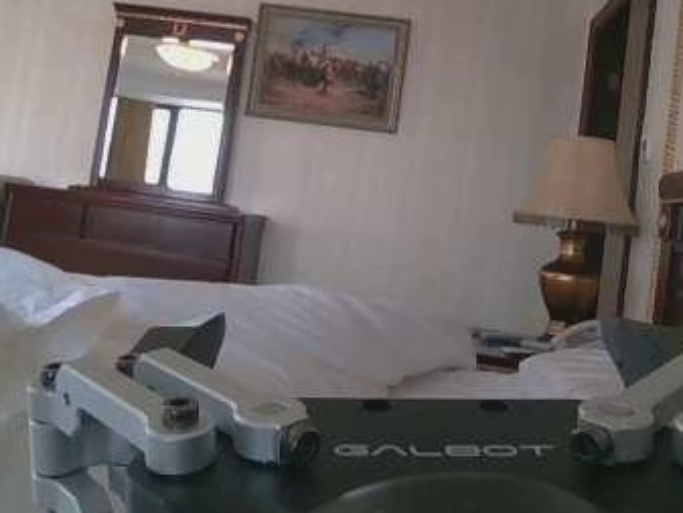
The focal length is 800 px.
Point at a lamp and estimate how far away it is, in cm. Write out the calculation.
Position in the image: (578, 197)
Edge pixels: (553, 141), (597, 306)
Apparent size = sqrt((597 - 553)^2 + (306 - 141)^2) = 171 px
Actual size: about 58.0 cm
Depth = focal length * actual size / apparent size = 800 * 58.0 / 171 = 271.3 cm
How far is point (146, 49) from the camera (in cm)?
413.2
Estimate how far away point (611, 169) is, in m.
2.701
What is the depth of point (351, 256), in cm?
403.1
